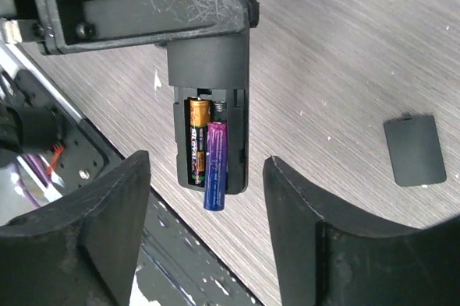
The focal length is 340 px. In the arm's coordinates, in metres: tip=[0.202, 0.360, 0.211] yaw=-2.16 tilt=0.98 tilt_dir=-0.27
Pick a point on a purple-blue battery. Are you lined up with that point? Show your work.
Purple-blue battery: pixel (217, 133)
Spot straight below the gripper: (217, 159)
Error right in the image ~ 0.000 m
Error up in the image ~ 0.012 m
Image right, in the arm's axes = (cos(yaw), sin(yaw)) = (cos(-2.16), sin(-2.16)) = (-0.556, -0.831)
Image up, in the arm's axes = (-sin(yaw), cos(yaw)) = (0.831, -0.556)
Move = error right * image right + error up * image up = 0.000 * (-0.556, -0.831) + 0.012 * (0.831, -0.556) = (0.010, -0.007) m
New position = tip + move = (0.202, 0.360) + (0.010, -0.007) = (0.212, 0.353) m
Length of the move = sqrt(0.010**2 + (-0.007)**2) = 0.012 m
Lined up (within 0.02 m)? 0.012 < 0.02, so yes
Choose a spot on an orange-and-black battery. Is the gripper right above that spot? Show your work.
Orange-and-black battery: pixel (200, 106)
Spot straight below the gripper: (217, 159)
Error right in the image ~ -0.007 m
Error up in the image ~ 0.025 m
Image right, in the arm's axes = (cos(yaw), sin(yaw)) = (cos(-2.16), sin(-2.16)) = (-0.556, -0.831)
Image up, in the arm's axes = (-sin(yaw), cos(yaw)) = (0.831, -0.556)
Move = error right * image right + error up * image up = -0.007 * (-0.556, -0.831) + 0.025 * (0.831, -0.556) = (0.025, -0.008) m
New position = tip + move = (0.202, 0.360) + (0.025, -0.008) = (0.227, 0.352) m
Length of the move = sqrt(0.025**2 + (-0.008)**2) = 0.026 m
Lined up (within 0.02 m)? 0.026 >= 0.02, so no
